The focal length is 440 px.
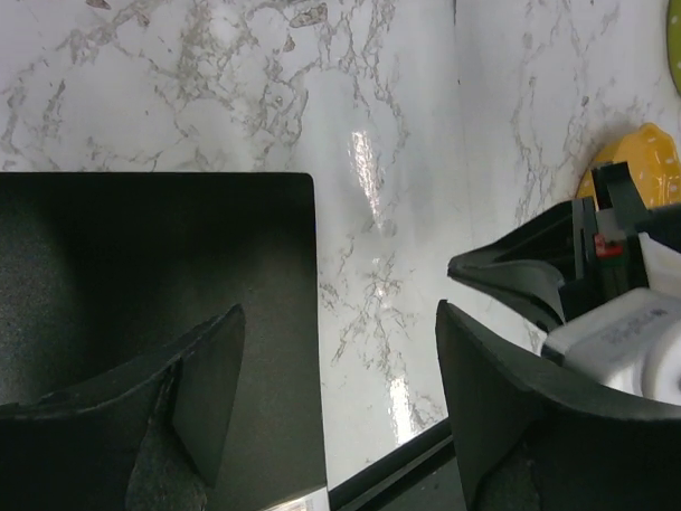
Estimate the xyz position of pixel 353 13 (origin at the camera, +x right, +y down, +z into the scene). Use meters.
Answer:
(0.008, -0.143, 0.258)

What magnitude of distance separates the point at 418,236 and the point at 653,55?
35.8 cm

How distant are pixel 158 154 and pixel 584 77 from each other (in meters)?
0.371

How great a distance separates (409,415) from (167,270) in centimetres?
21.4

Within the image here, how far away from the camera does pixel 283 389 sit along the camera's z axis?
264mm

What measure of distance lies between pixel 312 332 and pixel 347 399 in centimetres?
6.2

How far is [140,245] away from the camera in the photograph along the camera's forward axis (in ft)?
0.692

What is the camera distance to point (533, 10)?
34.2 cm

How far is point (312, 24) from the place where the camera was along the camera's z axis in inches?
9.67

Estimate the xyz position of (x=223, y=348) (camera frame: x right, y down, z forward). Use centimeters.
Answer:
(-3.3, 2.6, 12.3)

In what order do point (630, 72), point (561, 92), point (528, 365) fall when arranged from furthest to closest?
point (630, 72) > point (561, 92) > point (528, 365)

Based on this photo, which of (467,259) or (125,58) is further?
(467,259)

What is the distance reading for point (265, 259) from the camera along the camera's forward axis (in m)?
0.247

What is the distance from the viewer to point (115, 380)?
0.277 ft

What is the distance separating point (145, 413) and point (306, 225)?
7.43 inches

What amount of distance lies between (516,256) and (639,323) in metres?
0.110

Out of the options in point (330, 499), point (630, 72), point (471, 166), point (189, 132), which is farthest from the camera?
point (630, 72)

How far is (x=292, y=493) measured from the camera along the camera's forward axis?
0.270 meters

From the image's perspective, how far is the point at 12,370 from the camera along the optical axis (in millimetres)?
189

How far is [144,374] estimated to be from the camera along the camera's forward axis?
87mm

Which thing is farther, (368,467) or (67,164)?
(368,467)

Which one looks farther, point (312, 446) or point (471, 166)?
point (471, 166)

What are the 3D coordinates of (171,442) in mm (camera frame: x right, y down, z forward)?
(-34, 38, 87)
